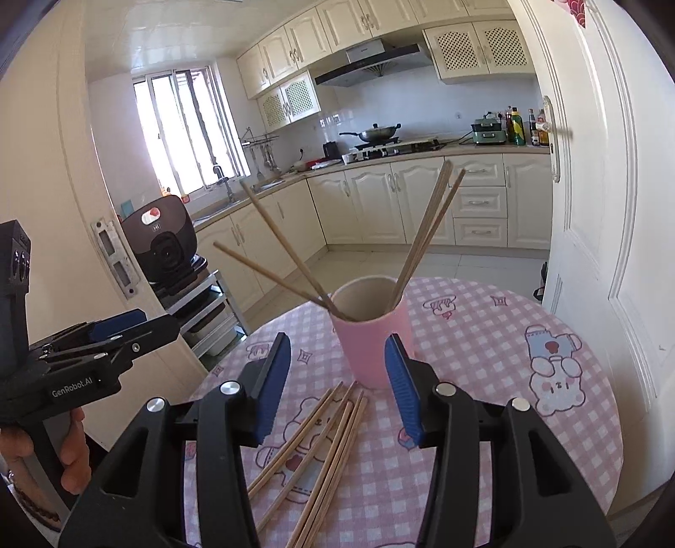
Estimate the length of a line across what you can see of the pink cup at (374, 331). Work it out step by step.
Real size ~ 7.3 cm
Edge pixels: (340, 344), (409, 320)
Size in the image = sqrt((409 - 340)**2 + (344 - 320)**2) = 73 px
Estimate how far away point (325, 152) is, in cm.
238.9
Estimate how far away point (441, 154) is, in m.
1.498
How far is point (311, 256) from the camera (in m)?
2.335
